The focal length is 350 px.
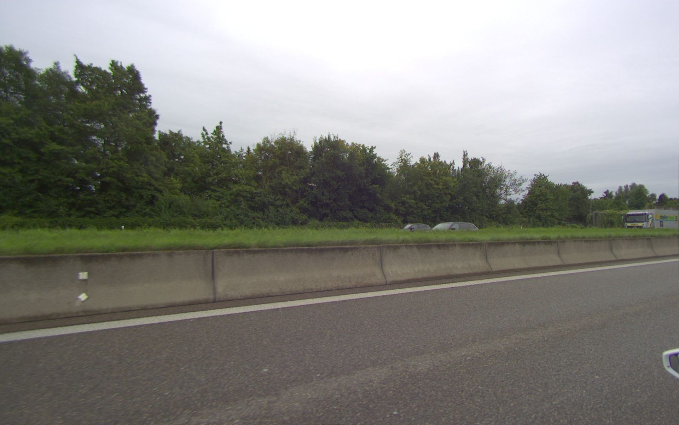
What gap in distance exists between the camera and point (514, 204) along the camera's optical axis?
69.1 metres

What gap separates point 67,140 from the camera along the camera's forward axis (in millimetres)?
35422

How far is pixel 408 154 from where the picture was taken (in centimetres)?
5137

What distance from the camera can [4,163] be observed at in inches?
1080

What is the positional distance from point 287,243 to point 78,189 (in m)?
31.3

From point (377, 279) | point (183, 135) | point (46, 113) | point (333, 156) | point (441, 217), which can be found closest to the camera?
point (377, 279)

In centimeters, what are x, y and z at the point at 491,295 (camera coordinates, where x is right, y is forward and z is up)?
(276, 645, -143)

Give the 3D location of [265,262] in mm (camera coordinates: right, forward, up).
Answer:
(-1402, 6330, -823)

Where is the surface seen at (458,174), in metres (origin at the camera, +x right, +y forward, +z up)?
(18.92, 56.63, 6.36)

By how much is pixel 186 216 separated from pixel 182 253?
29.9 meters

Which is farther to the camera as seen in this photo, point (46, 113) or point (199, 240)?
point (46, 113)

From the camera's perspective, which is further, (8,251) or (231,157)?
(231,157)

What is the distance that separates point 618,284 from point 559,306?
3.16 metres

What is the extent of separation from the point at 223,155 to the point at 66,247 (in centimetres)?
3426

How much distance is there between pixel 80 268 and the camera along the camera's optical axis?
4.96 metres

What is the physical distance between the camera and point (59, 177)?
3061 cm

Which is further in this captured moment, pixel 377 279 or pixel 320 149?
pixel 320 149

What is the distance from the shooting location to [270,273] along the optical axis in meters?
6.32

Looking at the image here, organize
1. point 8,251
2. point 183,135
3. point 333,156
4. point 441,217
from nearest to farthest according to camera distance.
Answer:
point 8,251
point 333,156
point 441,217
point 183,135

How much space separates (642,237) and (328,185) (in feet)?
101

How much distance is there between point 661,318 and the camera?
5280 mm

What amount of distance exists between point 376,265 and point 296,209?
32955 millimetres

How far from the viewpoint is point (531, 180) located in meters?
71.7
